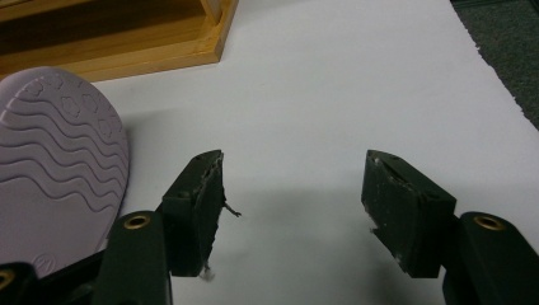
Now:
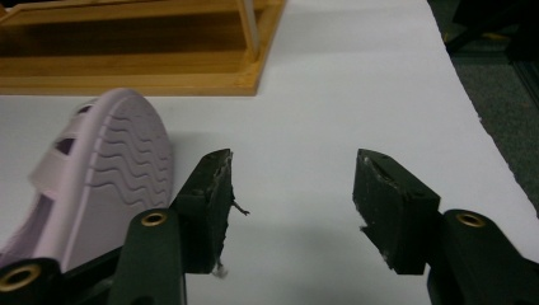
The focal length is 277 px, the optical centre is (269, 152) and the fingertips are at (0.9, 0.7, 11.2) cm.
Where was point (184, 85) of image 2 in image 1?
[142, 62]
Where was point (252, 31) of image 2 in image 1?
out of view
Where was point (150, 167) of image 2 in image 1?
[88, 153]
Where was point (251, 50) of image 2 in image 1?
[210, 12]
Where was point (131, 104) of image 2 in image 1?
[53, 84]
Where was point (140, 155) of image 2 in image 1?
[70, 141]
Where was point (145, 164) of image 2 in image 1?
[79, 151]
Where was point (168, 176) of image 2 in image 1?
[121, 162]
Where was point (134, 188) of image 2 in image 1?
[62, 179]
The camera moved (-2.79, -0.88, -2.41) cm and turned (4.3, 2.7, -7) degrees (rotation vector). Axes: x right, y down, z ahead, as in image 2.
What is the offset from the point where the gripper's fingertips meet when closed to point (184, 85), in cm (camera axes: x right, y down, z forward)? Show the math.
Same point in image 1: (142, 62)
Lens distortion: small
Without the rotation = (142, 62) rotated by (-4.3, -2.7, 7) degrees = (140, 67)
Shift in x = 140 - 184 = -44 px
Pixels from centre = 140 - 269 = -129 px
Depth = (focal length * move right - pixels from centre * move ahead) / shift = (277 * (-2.79) - (-129) * (-2.41)) / (-44) = (-772.83 - 310.89) / (-44) = -1083.72 / (-44) = 24.6 cm
Right of the camera = (x - centre x) * depth / focal length = (184 - 269) * 24.6 / 277 = -7.5 cm
Down from the camera = (y - centre y) * depth / focal length = (85 - 152) * 24.6 / 277 = -6.0 cm
Offset = (right, down, depth) - fingertips = (-7.5, -6.0, 24.6) - (0.9, 0.7, 11.2) = (-8.4, -6.7, 13.4) cm
Would closing now pinch that exact spot? no
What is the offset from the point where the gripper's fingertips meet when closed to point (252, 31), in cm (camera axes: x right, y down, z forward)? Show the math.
Same point in image 1: out of view, so can't triangulate
Estimated depth ~ 23.3 cm
Right of the camera = (x - centre x) * depth / focal length = (252 - 269) * 23.3 / 277 = -1.4 cm
Down from the camera = (y - centre y) * depth / focal length = (31 - 152) * 23.3 / 277 = -10.2 cm
Offset = (right, down, depth) - fingertips = (-1.4, -10.2, 23.3) - (0.9, 0.7, 11.2) = (-2.3, -10.9, 12.1) cm
Would closing now pinch that exact spot? no
